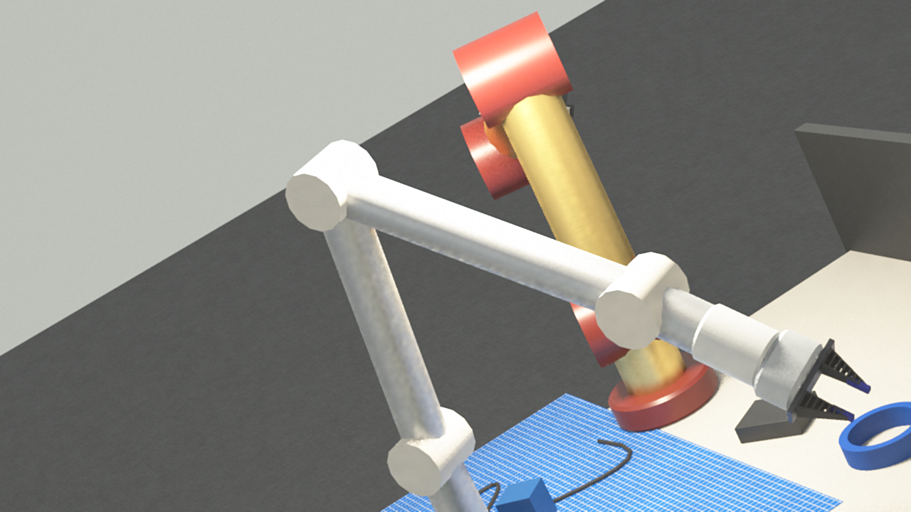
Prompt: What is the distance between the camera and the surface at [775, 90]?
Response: About 5.94 meters.

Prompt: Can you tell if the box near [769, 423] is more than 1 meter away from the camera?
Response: Yes.

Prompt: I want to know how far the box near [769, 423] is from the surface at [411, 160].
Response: About 4.28 meters.

